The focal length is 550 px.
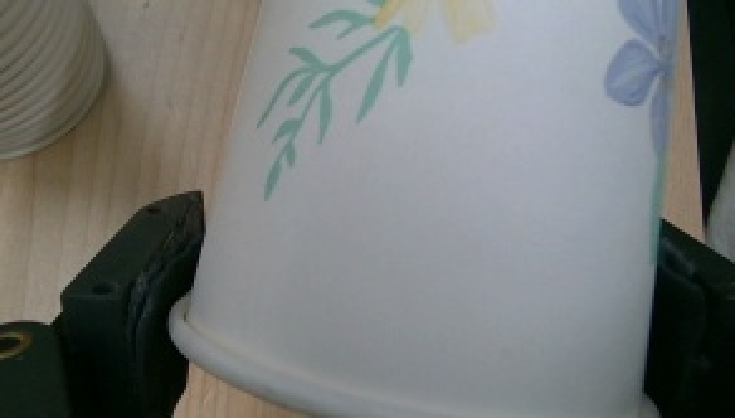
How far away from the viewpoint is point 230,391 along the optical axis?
0.170m

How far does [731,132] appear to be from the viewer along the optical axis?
0.830ft

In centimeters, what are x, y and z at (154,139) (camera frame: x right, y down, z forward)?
(-7.3, -2.4, 18.2)

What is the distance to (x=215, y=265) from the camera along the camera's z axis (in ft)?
0.242

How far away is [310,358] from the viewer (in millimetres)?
62

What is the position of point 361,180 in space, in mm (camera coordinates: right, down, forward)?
(-1, -3, 64)

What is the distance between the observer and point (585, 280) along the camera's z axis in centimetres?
6.5

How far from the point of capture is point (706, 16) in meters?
0.272

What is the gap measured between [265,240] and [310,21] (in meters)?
0.029

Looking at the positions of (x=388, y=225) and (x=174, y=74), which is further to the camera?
(x=174, y=74)

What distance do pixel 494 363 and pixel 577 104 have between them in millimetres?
31

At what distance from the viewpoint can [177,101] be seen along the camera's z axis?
18.7 cm

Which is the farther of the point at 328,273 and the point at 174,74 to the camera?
the point at 174,74

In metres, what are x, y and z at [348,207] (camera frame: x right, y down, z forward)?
(-0.002, 0.000, 0.064)

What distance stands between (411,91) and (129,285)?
0.044 m

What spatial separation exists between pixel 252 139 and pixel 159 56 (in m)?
0.136

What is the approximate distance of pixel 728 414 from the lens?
0.245ft

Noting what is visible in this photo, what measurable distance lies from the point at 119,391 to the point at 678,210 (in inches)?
8.57

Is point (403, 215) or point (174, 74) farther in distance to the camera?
point (174, 74)

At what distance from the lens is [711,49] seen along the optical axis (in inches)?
10.48

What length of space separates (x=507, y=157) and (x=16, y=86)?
5.38 inches
